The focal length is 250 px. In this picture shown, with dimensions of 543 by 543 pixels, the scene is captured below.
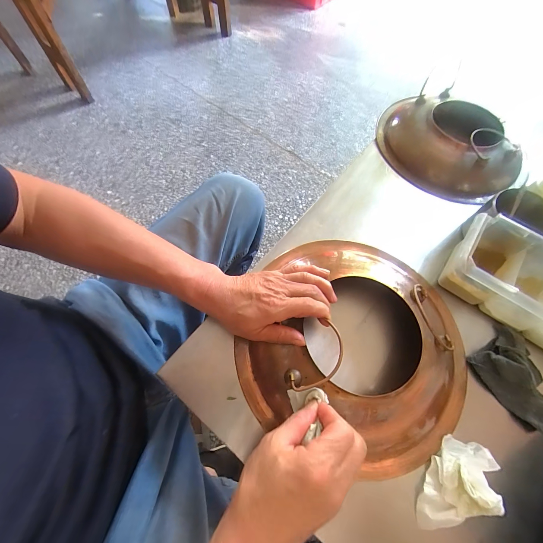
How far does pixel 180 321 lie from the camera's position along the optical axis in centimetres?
41.5

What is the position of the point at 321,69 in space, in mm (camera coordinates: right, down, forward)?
(276, -1116, 1400)

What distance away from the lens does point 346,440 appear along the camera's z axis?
0.694 ft

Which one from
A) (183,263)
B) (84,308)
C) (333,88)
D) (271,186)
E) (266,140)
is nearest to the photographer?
(183,263)

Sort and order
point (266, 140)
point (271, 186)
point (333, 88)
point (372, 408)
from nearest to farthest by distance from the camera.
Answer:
point (372, 408) < point (271, 186) < point (266, 140) < point (333, 88)

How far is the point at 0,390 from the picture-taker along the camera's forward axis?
0.667 feet

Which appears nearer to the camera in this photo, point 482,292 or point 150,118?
point 482,292

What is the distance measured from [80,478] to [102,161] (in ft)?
3.843

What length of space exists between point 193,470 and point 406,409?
283mm

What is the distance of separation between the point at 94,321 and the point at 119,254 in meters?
0.117

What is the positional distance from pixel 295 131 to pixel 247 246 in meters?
0.970

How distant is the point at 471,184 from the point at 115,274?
58.8 cm

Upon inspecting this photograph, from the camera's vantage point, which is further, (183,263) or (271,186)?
(271,186)

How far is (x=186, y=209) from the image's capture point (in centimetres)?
40.8

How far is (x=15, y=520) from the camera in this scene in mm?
181

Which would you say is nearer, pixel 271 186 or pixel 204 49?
pixel 271 186

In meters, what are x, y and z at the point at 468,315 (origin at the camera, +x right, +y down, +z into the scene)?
(0.285, 0.064, 0.366)

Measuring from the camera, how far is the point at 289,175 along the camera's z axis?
1.058m

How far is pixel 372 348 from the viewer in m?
0.373

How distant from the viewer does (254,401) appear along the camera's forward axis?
29.8cm

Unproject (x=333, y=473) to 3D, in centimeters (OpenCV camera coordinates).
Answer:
(4.8, 15.6, 19.6)

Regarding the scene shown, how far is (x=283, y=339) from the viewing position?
0.919 feet

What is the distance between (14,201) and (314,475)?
38.1 centimetres
